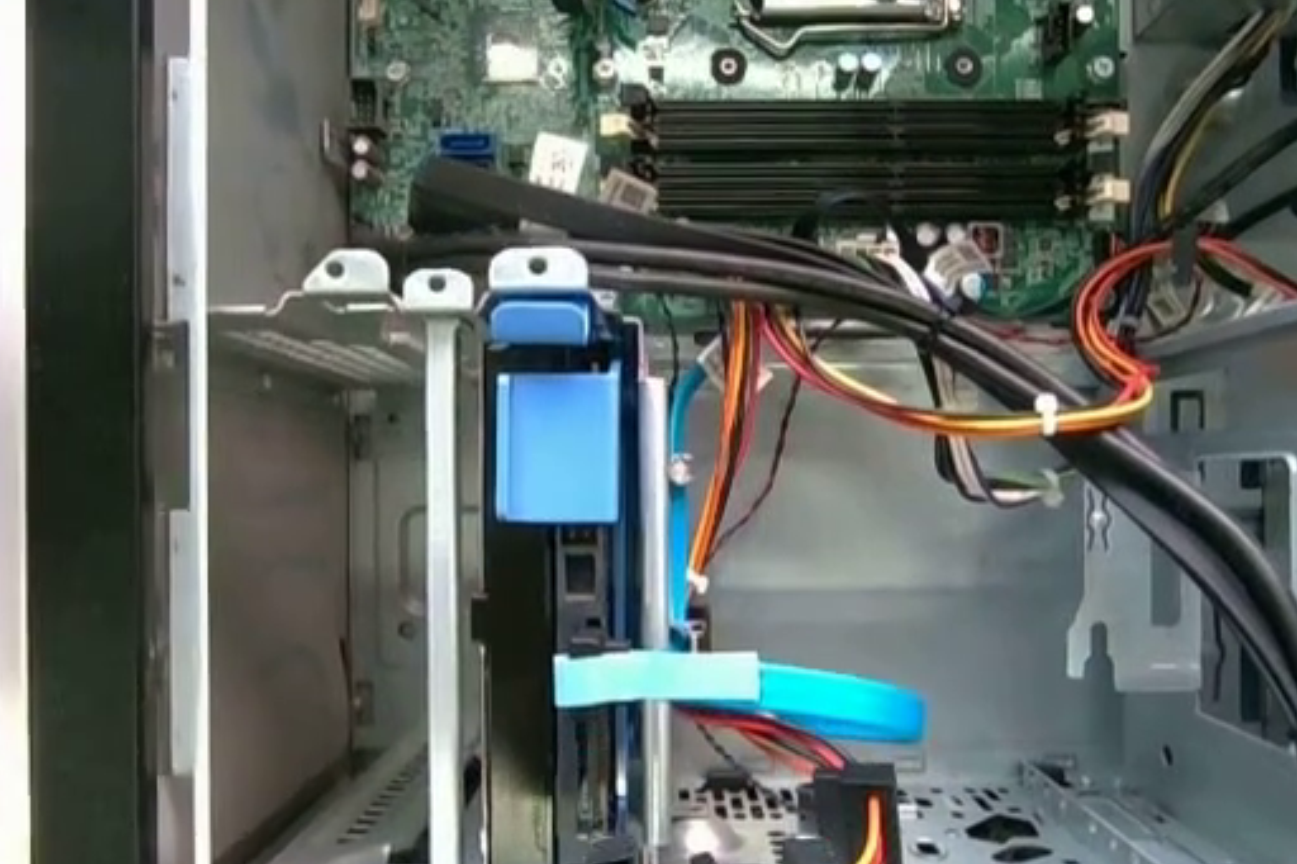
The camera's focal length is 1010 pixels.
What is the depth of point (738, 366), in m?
0.261
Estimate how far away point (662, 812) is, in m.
0.188
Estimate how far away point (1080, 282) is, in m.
0.314
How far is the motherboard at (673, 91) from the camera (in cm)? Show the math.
True size ≈ 24.0 cm
Edge pixels: (353, 91), (1115, 91)
Size in pixels = 1115 - 353 = 762 px
Distance = focal length * true size / size in pixels = 1010 * 24.0 / 762 = 31.8 cm
